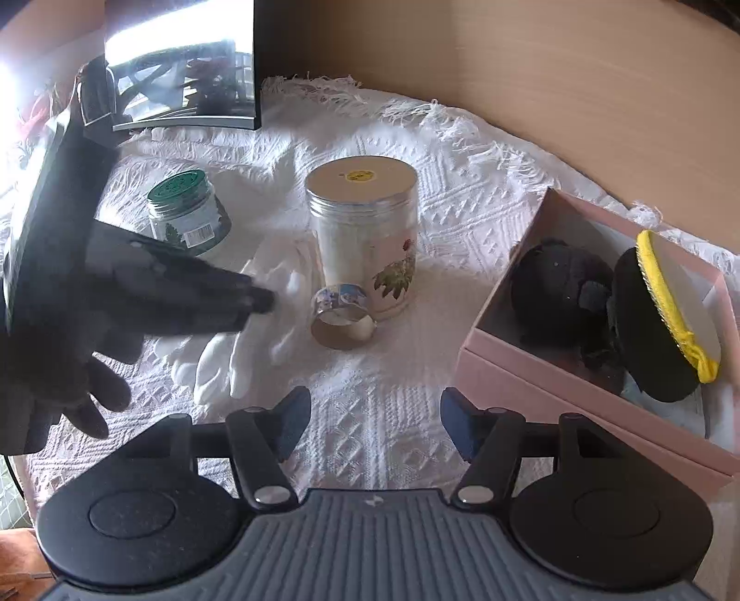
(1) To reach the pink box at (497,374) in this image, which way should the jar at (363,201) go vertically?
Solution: down
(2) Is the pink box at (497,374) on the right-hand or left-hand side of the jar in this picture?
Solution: right
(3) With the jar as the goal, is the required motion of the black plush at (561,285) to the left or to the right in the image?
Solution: left
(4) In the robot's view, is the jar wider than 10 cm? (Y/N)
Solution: N
